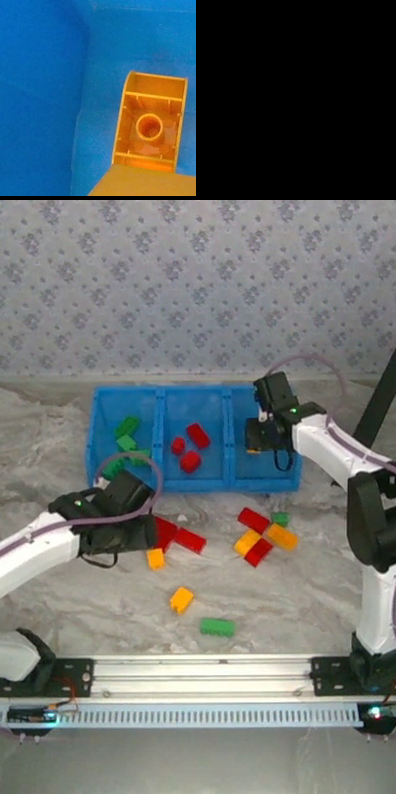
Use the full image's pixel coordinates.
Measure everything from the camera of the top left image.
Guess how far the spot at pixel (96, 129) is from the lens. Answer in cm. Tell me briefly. The range from the camera to the spot at pixel (96, 129) is 18.6 centimetres.
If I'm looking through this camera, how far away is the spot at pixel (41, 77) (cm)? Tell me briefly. The z-distance from the camera to the spot at pixel (41, 77) is 14.1 centimetres.
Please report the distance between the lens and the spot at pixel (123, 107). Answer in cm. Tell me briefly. The spot at pixel (123, 107) sits 14.2 centimetres from the camera.
